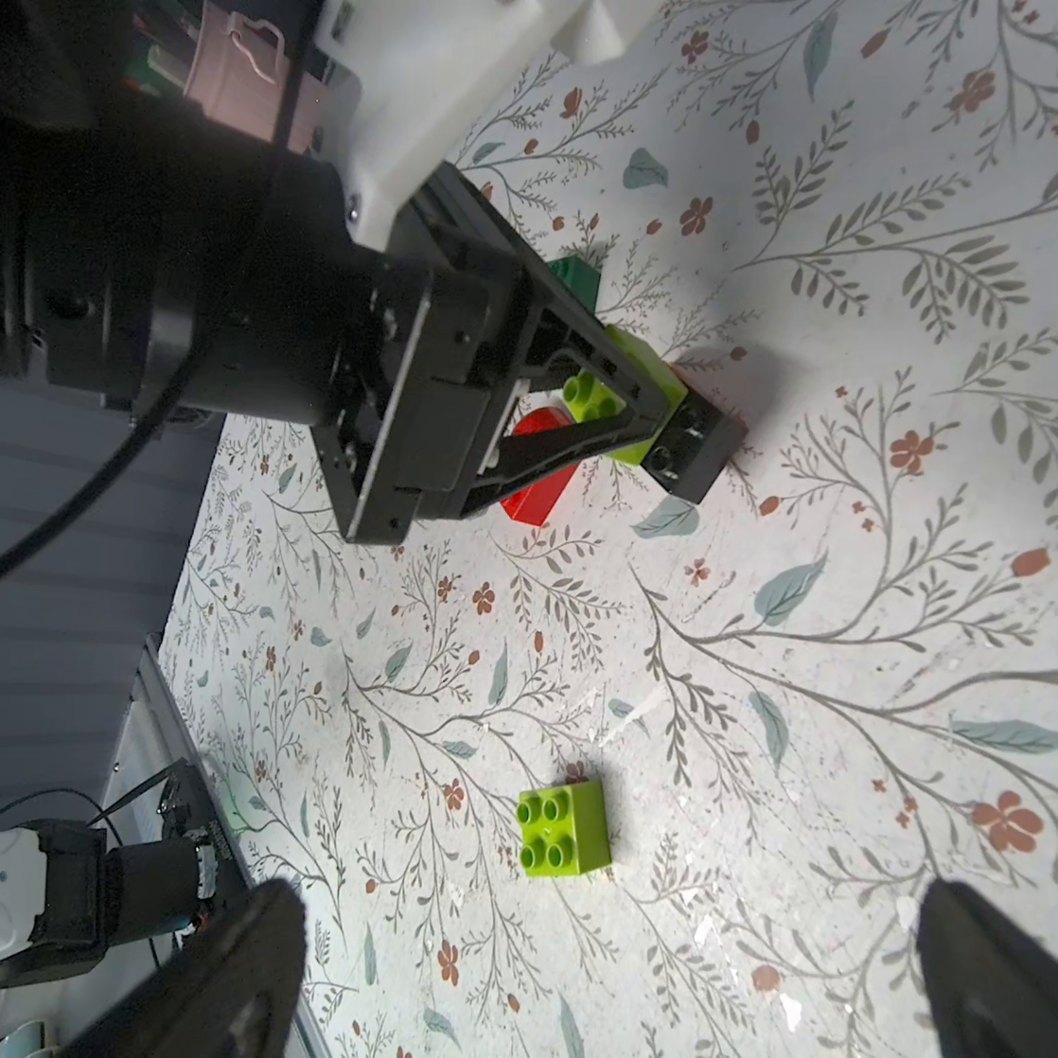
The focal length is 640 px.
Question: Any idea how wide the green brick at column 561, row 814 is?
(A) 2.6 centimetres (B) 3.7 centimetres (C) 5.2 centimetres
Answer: B

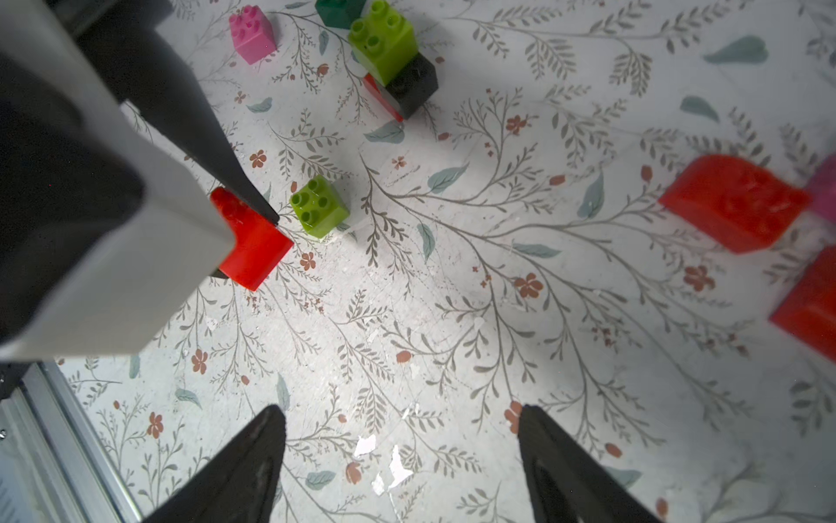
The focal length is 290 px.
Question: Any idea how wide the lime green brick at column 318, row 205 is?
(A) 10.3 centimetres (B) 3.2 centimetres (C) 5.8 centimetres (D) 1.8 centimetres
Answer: B

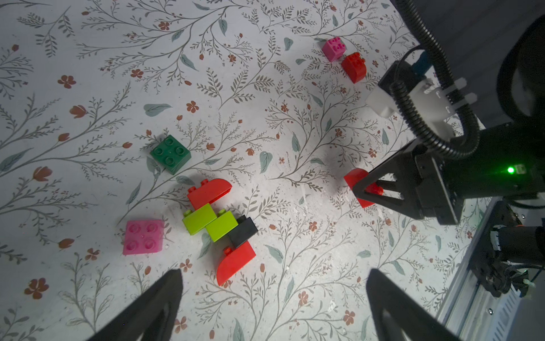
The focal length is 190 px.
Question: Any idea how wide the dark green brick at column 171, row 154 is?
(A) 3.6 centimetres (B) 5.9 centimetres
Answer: A

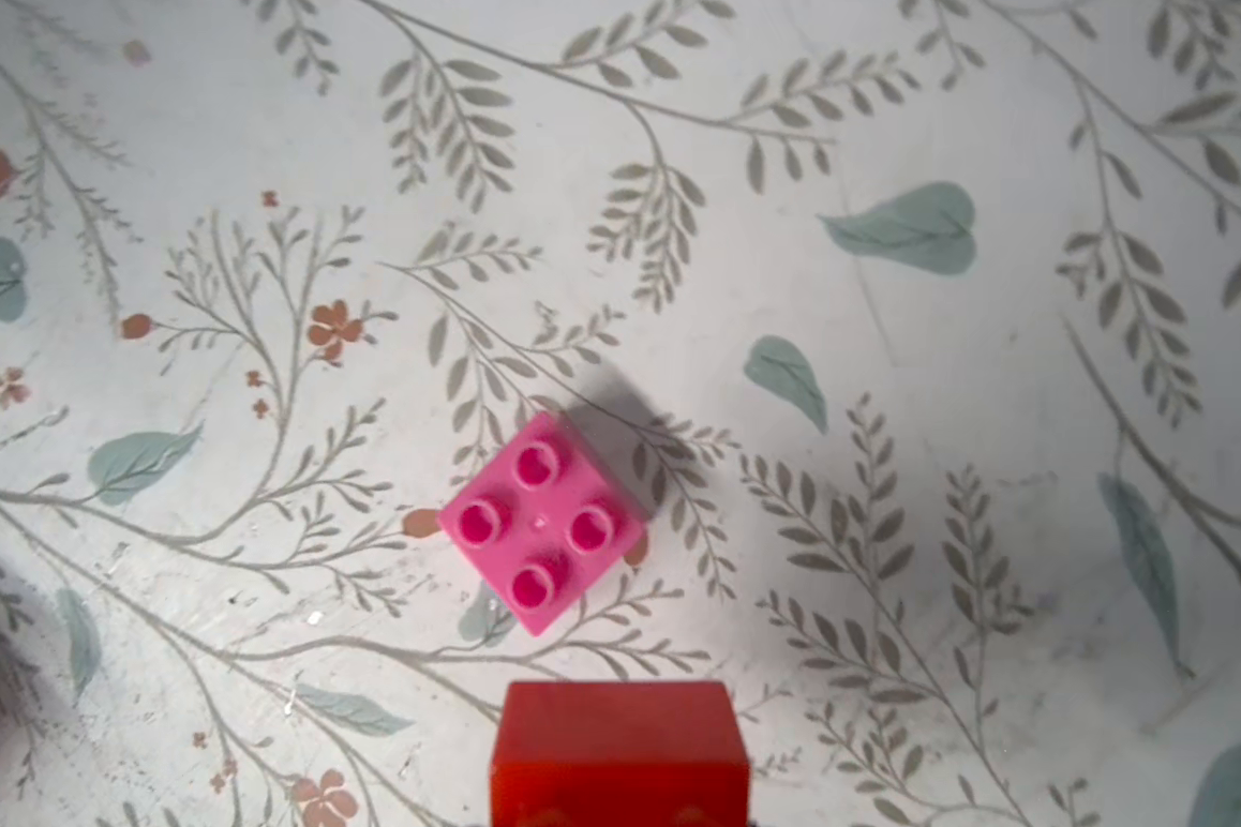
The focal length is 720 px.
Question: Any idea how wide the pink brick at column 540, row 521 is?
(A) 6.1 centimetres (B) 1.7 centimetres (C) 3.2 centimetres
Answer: C

